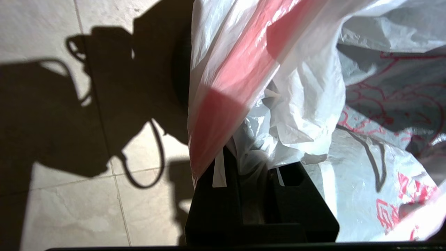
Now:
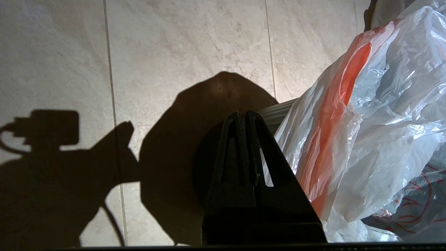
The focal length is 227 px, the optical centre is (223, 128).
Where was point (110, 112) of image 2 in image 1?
out of view
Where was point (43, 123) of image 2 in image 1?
out of view
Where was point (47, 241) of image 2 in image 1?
[26, 109]
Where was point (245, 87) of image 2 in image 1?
out of view
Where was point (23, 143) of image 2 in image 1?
out of view
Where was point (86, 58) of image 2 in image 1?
out of view
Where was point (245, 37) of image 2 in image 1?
out of view
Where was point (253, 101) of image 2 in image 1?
out of view
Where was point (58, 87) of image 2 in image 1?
out of view
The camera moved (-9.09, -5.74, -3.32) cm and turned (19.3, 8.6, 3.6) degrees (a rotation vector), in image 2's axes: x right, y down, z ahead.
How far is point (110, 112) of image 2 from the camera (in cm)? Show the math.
Match in image 1: out of view, so can't triangulate
Depth by eye ≈ 33.5 cm
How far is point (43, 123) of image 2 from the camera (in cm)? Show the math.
Match in image 1: out of view, so can't triangulate
Depth by eye ≈ 29.9 cm
